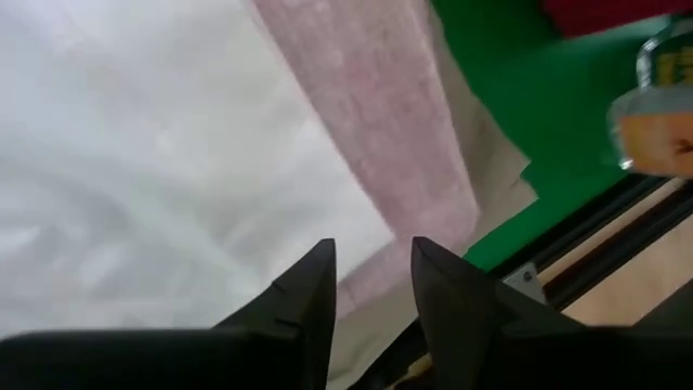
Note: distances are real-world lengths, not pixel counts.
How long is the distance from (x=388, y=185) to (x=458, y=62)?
194 millimetres

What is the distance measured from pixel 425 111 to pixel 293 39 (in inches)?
2.24

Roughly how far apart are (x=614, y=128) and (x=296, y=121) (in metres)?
0.37

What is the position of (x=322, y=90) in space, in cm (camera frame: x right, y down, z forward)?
(-0.8, -4.0, 13.4)

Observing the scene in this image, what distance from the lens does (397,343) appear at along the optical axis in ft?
1.00

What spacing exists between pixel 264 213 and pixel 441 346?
0.08 metres

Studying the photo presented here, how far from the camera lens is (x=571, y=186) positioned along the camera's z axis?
352 mm

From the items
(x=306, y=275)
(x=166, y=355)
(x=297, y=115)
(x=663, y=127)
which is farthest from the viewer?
(x=663, y=127)

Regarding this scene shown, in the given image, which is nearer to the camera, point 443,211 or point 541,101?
point 443,211

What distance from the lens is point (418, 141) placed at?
14.5 centimetres

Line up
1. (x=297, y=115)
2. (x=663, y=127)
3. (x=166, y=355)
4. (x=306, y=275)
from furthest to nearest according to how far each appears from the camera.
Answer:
(x=663, y=127), (x=297, y=115), (x=306, y=275), (x=166, y=355)

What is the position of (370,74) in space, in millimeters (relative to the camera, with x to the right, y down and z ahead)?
(11, -46, 133)

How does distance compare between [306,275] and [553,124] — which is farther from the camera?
[553,124]

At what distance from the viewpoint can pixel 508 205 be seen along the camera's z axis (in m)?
0.26

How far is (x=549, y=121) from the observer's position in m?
0.33

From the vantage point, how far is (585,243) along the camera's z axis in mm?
358

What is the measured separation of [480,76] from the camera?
0.30 meters

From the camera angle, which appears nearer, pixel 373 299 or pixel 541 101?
pixel 373 299

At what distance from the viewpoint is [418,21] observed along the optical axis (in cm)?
12.9

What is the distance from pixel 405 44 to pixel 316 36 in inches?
1.31

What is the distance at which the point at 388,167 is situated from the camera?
147 mm

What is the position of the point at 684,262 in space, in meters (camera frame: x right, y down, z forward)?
(0.411, 0.081, 0.417)

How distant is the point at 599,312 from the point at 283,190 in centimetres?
41.8
